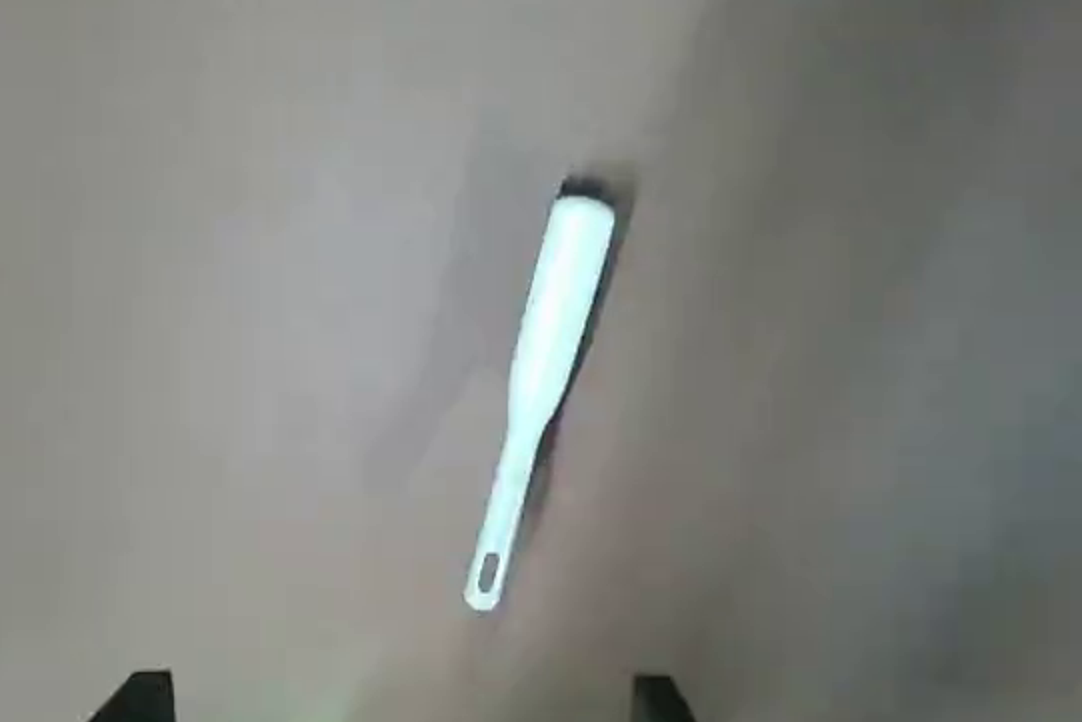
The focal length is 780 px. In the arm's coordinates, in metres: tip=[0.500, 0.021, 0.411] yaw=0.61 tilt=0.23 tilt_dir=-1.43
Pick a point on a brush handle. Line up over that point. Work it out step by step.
Brush handle: at (497, 539)
Spot straight below the gripper: (509, 315)
Offset right in the image ≈ -0.002 m
Offset up in the image ≈ -0.138 m
Image right, in the arm's axes = (cos(yaw), sin(yaw)) = (cos(0.61), sin(0.61)) = (0.820, 0.573)
Image up, in the arm's axes = (-sin(yaw), cos(yaw)) = (-0.573, 0.820)
Move = offset right * image right + offset up * image up = -0.002 * (0.820, 0.573) + (-0.138) * (-0.573, 0.820) = (0.077, -0.114) m
Target = tip + move = (0.500, 0.021) + (0.077, -0.114) = (0.577, -0.093) m
Distance to move = sqrt(0.077^2 + (-0.114)^2) = 0.138 m
Lined up before moving (within 0.02 m)? 0.138 >= 0.02, so no
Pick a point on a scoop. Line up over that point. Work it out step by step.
Scoop: at (581, 223)
Spot straight below the gripper: (509, 315)
Offset right in the image ≈ 0.044 m
Offset up in the image ≈ 0.067 m
Image right, in the arm's axes = (cos(yaw), sin(yaw)) = (cos(0.61), sin(0.61)) = (0.820, 0.573)
Image up, in the arm's axes = (-sin(yaw), cos(yaw)) = (-0.573, 0.820)
Move = offset right * image right + offset up * image up = 0.044 * (0.820, 0.573) + 0.067 * (-0.573, 0.820) = (-0.002, 0.080) m
Target = tip + move = (0.500, 0.021) + (-0.002, 0.080) = (0.498, 0.101) m
Distance to move = sqrt((-0.002)^2 + 0.080^2) = 0.080 m
Lined up before moving (within 0.02 m)? 0.080 >= 0.02, so no
